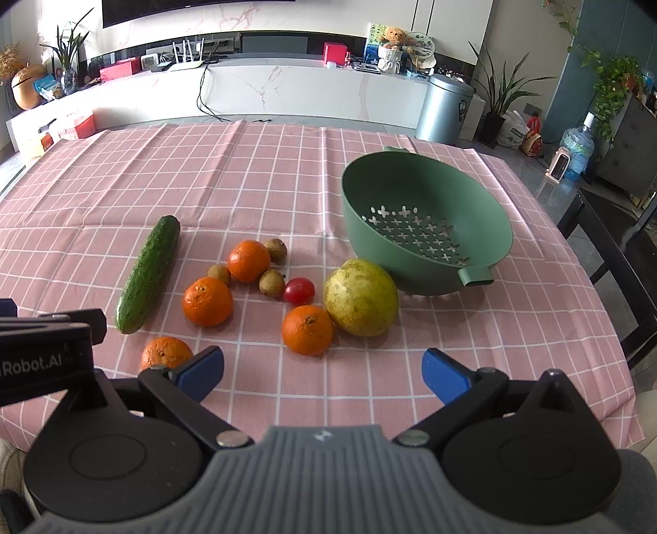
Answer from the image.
If the image is covered over from the bottom upward, is the potted plant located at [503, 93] hidden before the green colander?
=> no
If this image had been mistakenly mirrored left-to-right, on which side of the large yellow-green pomelo-like fruit located at [361, 297] would the potted plant appear, right or left?
=> left
After releasing the large yellow-green pomelo-like fruit located at [361, 297], which way in the camera image should the wrist move to get to the potted plant, right or left?
=> right
